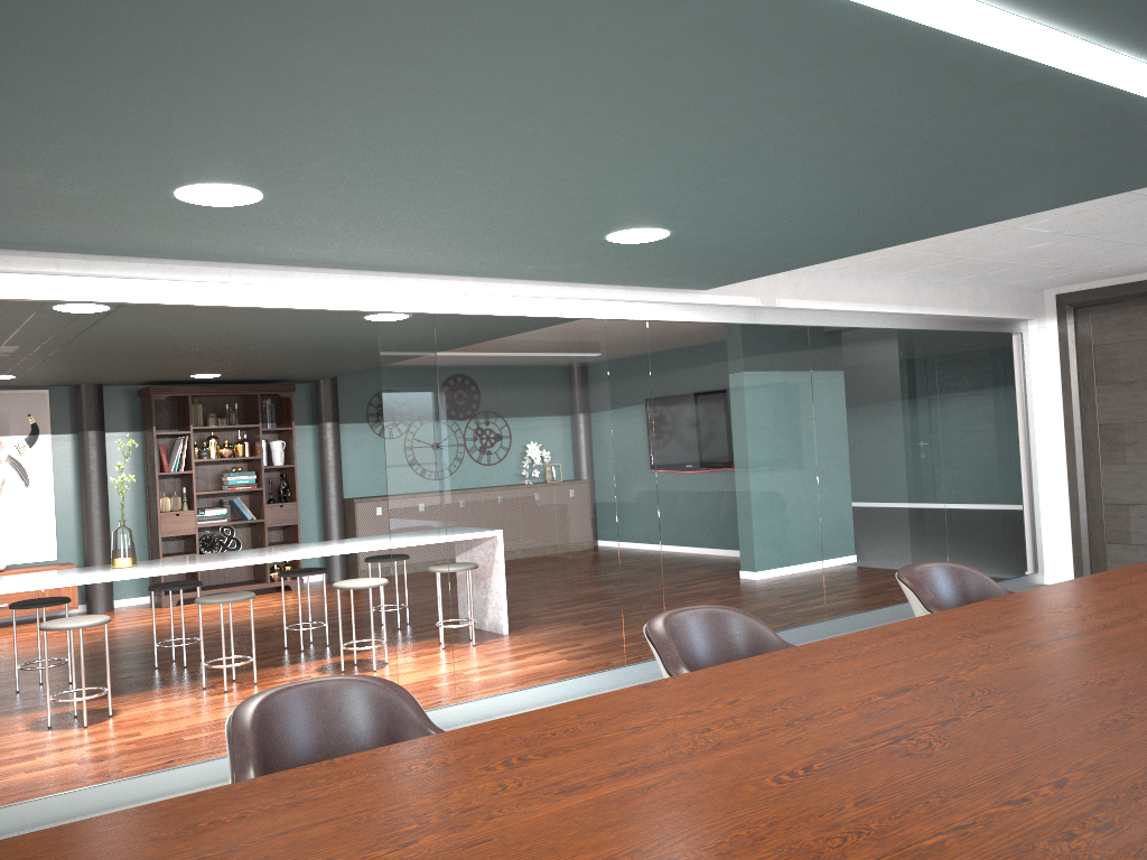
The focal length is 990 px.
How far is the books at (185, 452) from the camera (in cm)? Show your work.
Edges: (187, 436), (182, 471)
Real span ≈ 32.6 cm
Apparent span = sqrt((187 - 182)^2 + (471 - 436)^2) = 35 px
Distance = focal length * real span / apparent span = 990 * 32.6 / 35 = 922.1 cm
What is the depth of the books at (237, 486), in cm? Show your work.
Edges: (221, 486), (257, 486)
Real span ≈ 34.0 cm
Apparent span = 257 - 221 = 36 px
Distance = focal length * real span / apparent span = 990 * 34.0 / 36 = 935.0 cm
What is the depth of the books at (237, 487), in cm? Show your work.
Edges: (221, 488), (257, 486)
Real span ≈ 33.8 cm
Apparent span = sqrt((257 - 221)^2 + (488 - 486)^2) = 36 px
Distance = focal length * real span / apparent span = 990 * 33.8 / 36 = 929.5 cm
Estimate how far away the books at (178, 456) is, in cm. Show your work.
Edges: (180, 436), (173, 472)
Real span ≈ 33.8 cm
Apparent span = sqrt((180 - 173)^2 + (472 - 436)^2) = 37 px
Distance = focal length * real span / apparent span = 990 * 33.8 / 37 = 904.4 cm
